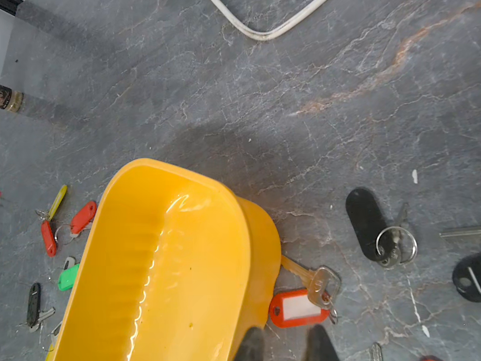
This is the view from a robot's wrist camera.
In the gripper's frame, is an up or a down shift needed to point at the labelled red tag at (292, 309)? down
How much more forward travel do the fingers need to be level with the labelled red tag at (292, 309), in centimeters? 9.5 cm
